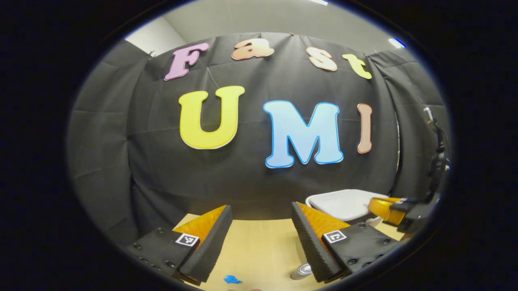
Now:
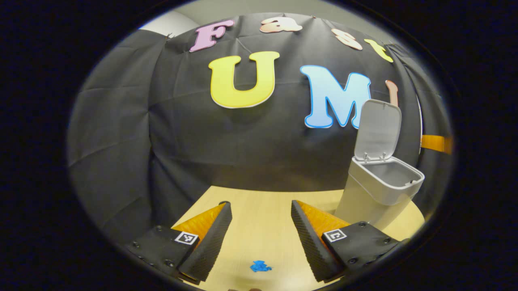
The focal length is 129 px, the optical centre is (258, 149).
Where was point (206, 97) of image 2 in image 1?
[177, 135]
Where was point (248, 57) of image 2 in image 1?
[215, 93]
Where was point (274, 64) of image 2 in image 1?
[239, 101]
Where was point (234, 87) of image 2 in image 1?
[201, 127]
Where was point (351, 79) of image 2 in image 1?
[317, 112]
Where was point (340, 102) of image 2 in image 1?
[303, 139]
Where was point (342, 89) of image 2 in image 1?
[305, 125]
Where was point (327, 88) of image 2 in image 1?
[290, 126]
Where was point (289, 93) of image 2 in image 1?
[252, 132]
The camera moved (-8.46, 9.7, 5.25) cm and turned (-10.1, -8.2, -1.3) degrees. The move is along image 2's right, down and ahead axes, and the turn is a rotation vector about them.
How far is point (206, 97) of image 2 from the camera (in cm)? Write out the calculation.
Same point in image 1: (177, 135)
Lens distortion: too large to triangulate
Depth by eye ≈ 58.3 cm
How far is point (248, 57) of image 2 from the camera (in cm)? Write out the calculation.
Same point in image 1: (215, 93)
Lens distortion: too large to triangulate
Depth by eye ≈ 51.0 cm
